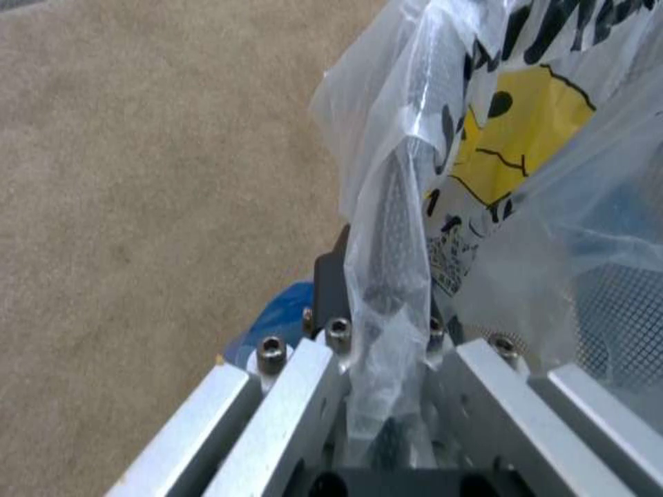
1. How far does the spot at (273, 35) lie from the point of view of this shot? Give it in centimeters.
The spot at (273, 35) sits about 69.0 cm away.
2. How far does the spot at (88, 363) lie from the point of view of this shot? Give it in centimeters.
The spot at (88, 363) sits about 40.2 cm away.
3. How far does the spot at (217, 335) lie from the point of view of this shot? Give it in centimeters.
The spot at (217, 335) sits about 46.2 cm away.
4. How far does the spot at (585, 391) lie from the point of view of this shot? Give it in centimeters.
The spot at (585, 391) sits about 7.5 cm away.
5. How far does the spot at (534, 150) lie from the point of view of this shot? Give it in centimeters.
The spot at (534, 150) sits about 17.6 cm away.
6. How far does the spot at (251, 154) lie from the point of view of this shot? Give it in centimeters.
The spot at (251, 154) sits about 57.6 cm away.
